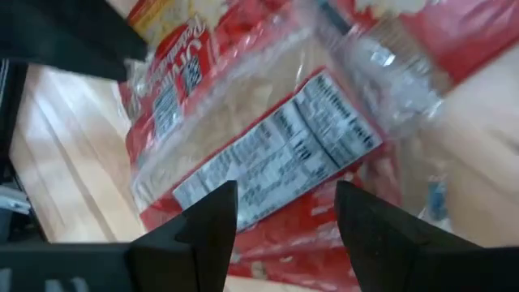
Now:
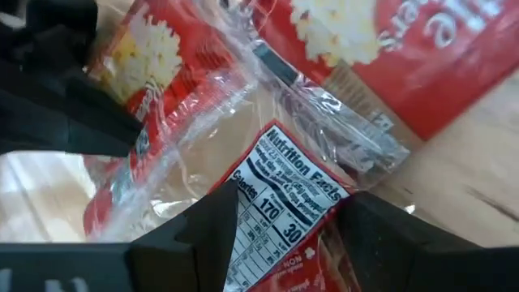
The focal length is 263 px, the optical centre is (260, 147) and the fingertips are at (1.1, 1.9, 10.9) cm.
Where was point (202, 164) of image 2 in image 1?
[249, 99]
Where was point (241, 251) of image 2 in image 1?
[270, 182]
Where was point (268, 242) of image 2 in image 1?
[296, 179]
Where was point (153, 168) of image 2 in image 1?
[202, 100]
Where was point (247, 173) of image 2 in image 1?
[290, 112]
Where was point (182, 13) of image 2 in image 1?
out of view
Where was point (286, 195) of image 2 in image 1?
[322, 137]
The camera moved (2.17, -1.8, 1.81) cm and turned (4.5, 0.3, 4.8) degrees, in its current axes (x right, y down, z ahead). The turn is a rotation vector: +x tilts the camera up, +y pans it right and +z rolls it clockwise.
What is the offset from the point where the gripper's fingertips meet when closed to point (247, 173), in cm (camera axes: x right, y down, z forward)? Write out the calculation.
Same point in image 1: (290, 112)
Lens distortion: small
Without the rotation = (290, 112) rotated by (-4.5, -0.3, -4.8) degrees = (286, 131)
Disparity in y = 131 − 173 = -42 px
Pixels from centre = 131 − 147 = -16 px
Depth = (focal length × move down − pixels from centre × move ahead) / disparity = (263 × (-1.8) − (-16) × 1.81) / (-42) = (-473.4 − (-28.96)) / (-42) = -444.44 / (-42) = 10.6 cm
Right of the camera = (x − centre x) × depth / focal length = (247 − 260) × 10.6 / 263 = -0.5 cm
Down from the camera = (y − centre y) × depth / focal length = (173 − 147) × 10.6 / 263 = 1.0 cm
From the fingertips = (right, down, depth) − fingertips = (-0.5, 1.0, 10.6) − (1.1, 1.9, 10.9) = (-1.6, -0.9, -0.3) cm
Between the fingers? yes
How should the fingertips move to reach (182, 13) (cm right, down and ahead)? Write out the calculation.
Same point in image 1: out of view, so can't triangulate
Depth ≈ 13.9 cm
Right of the camera = (x − centre x) × depth / focal length = (182 − 260) × 13.9 / 263 = -4.1 cm
Down from the camera = (y − centre y) × depth / focal length = (13 − 147) × 13.9 / 263 = -7.1 cm
From the fingertips = (right, down, depth) − fingertips = (-4.1, -7.1, 13.9) − (1.1, 1.9, 10.9) = (-5.2, -9.0, 3.0) cm
Between the fingers? no
